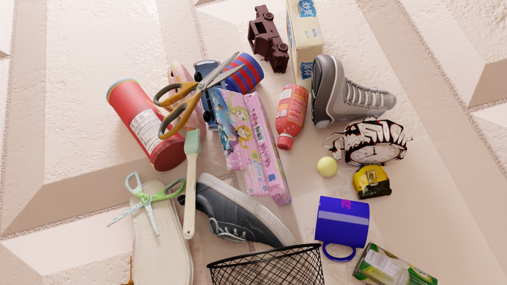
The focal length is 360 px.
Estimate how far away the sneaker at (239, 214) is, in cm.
66.2
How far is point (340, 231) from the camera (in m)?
0.60
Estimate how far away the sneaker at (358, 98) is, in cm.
65.6
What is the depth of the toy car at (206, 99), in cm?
76.6
